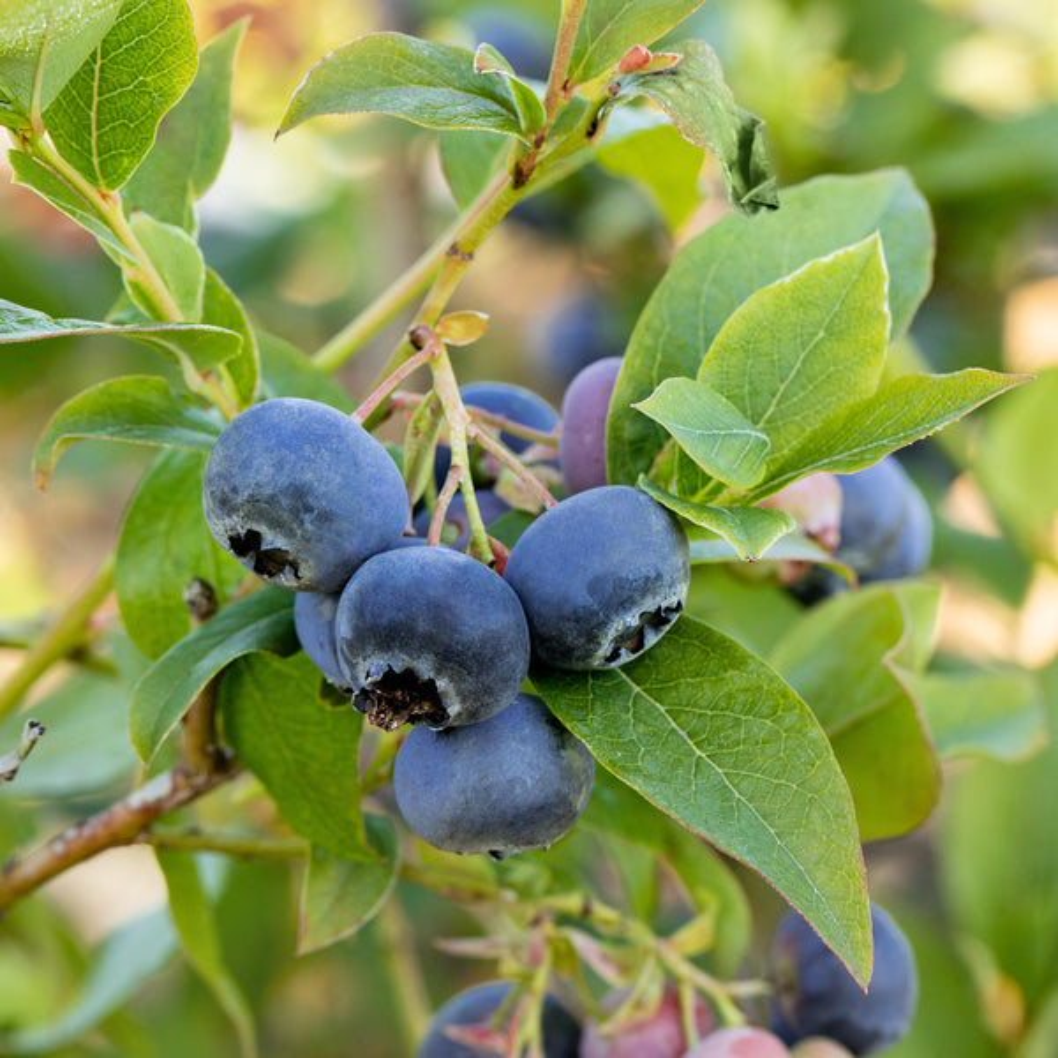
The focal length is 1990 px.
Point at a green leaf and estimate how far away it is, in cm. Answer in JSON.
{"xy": [730, 769], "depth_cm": 15.6}
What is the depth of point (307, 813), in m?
0.178
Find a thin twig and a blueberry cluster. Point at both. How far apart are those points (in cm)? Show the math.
Thin twig: at (512, 464), depth ≈ 16.2 cm
Blueberry cluster: at (447, 609), depth ≈ 14.6 cm
Offset in the image plane ≈ 1.2 cm
Depth offset = 16.2 - 14.6 = 1.6 cm
Straight-line distance = √(offset in the image plane² + depth offset²) = √(1.2² + 1.6²) = 2.0 cm
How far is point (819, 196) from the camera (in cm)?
19.1
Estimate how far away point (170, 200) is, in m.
0.187
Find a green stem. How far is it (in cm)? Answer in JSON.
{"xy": [461, 452], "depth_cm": 15.8}
